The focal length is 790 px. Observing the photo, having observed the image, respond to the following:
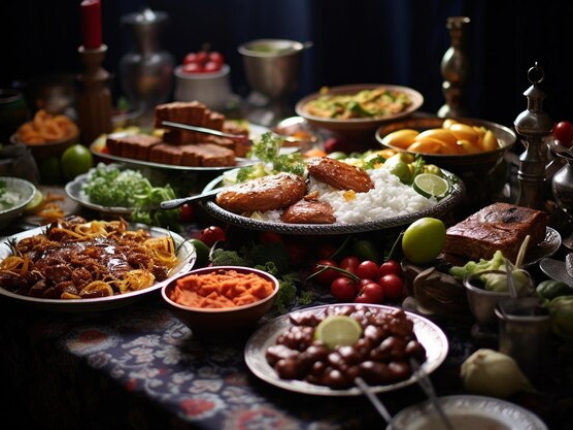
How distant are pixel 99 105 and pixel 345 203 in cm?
176

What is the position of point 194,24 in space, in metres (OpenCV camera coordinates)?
(-0.64, -1.32, 5.48)

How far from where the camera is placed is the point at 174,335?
2.26m

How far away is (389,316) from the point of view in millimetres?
2032

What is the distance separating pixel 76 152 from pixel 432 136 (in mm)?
1643

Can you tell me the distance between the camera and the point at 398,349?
1.91 meters

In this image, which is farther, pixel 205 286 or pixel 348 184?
pixel 348 184

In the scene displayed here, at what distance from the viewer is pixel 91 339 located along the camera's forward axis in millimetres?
2257

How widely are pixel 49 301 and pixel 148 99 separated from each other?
2434 mm

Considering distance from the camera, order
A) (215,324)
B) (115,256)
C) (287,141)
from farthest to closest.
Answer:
(287,141) > (115,256) > (215,324)

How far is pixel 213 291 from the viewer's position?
221 cm

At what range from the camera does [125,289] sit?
2.40 meters

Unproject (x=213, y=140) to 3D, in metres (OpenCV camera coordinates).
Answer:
(-0.33, -0.33, 3.56)

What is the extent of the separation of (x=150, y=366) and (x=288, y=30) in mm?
3600

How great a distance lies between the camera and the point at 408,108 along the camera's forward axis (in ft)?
12.1

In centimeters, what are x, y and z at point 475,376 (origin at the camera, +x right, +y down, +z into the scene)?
(45, 38, 188)

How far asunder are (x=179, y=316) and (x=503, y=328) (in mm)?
844

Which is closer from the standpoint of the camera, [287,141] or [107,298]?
[107,298]

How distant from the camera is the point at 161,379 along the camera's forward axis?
2025 mm

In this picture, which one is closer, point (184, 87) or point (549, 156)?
point (549, 156)

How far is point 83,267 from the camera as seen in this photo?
2.47 metres

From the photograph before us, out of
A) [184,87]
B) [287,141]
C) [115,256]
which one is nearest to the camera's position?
[115,256]

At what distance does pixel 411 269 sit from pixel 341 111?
1516 mm
